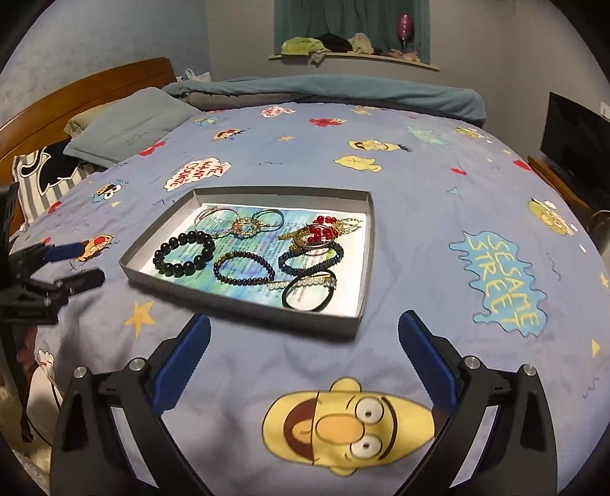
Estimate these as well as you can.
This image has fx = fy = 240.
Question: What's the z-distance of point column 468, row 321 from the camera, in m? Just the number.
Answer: 0.182

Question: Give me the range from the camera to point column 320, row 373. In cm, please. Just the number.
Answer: 16.9

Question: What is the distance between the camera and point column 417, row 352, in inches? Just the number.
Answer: 3.3

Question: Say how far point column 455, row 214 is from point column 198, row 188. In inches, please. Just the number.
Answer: 16.5

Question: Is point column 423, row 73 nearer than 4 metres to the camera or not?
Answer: Yes.

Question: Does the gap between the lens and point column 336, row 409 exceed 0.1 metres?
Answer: Yes.

